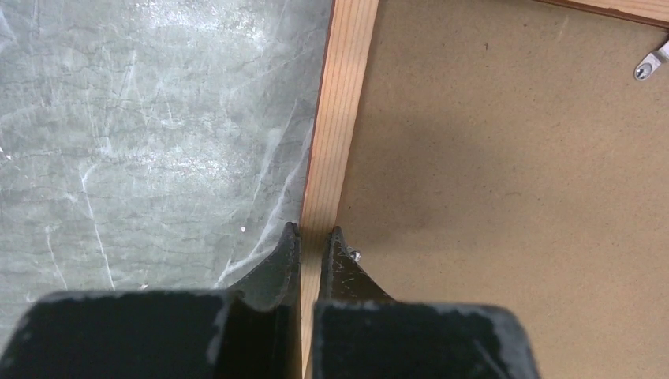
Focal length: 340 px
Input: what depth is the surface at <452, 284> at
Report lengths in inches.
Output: 7.1 inches.
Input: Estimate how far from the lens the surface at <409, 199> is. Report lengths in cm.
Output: 15.8 centimeters.
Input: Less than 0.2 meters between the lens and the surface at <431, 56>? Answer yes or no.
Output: Yes.
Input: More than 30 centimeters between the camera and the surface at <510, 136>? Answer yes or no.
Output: No.
